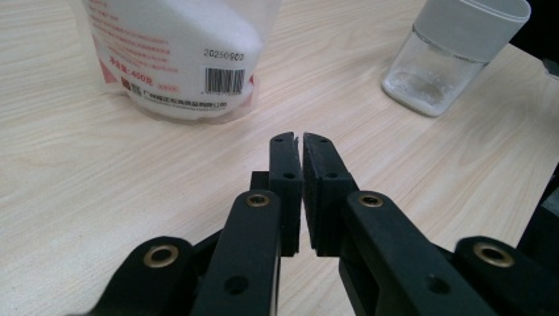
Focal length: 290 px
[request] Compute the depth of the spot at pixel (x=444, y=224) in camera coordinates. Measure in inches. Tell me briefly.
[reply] Close to 8 in.
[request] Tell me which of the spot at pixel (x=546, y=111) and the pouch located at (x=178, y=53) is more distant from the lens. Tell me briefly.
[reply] That's the spot at pixel (x=546, y=111).
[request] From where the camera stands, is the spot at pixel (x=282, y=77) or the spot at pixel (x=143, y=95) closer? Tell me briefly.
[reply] That would be the spot at pixel (x=143, y=95).
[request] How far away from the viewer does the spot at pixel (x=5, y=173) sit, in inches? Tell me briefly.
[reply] It's 7 in away.
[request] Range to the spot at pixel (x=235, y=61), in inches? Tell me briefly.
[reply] Estimated at 7 in.
